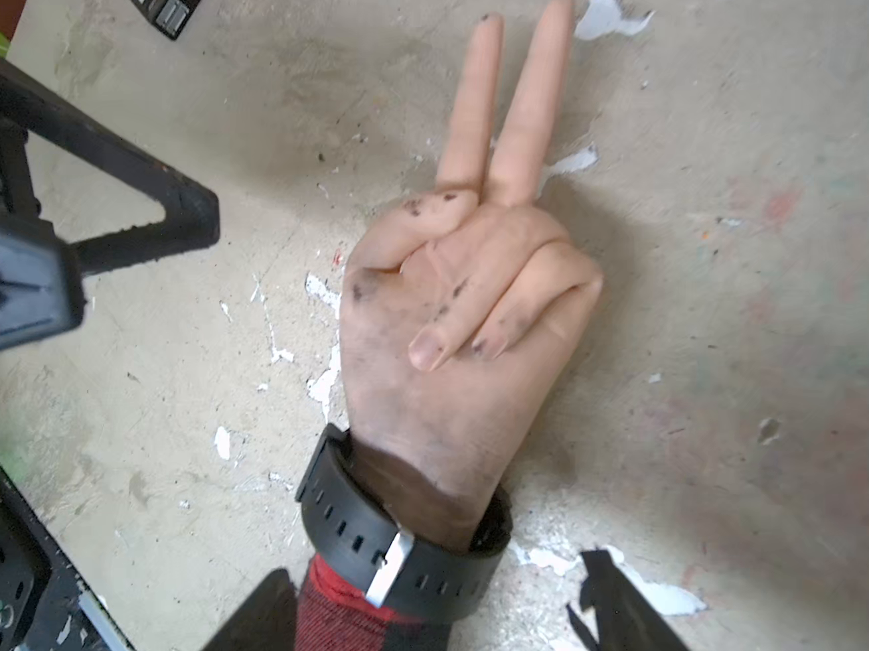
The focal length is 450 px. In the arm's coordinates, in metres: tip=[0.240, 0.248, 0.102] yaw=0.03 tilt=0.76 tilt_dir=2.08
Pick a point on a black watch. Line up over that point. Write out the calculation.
Black watch: at (413, 578)
Spot straight below the gripper: (536, 519)
Gap right in the image: about -0.021 m
Gap up in the image: about -0.006 m
Image right, in the arm's axes = (cos(yaw), sin(yaw)) = (cos(0.03), sin(0.03)) = (1.000, 0.030)
Image up, in the arm's axes = (-sin(yaw), cos(yaw)) = (-0.030, 1.000)
Move = gap right * image right + gap up * image up = -0.021 * (1.000, 0.030) + (-0.006) * (-0.030, 1.000) = (-0.021, -0.007) m
New position = tip + move = (0.240, 0.248) + (-0.021, -0.007) = (0.219, 0.241) m
Length of the move = sqrt((-0.021)^2 + (-0.007)^2) = 0.022 m
Already lined up (within 0.02 m)? 0.022 >= 0.02, so no
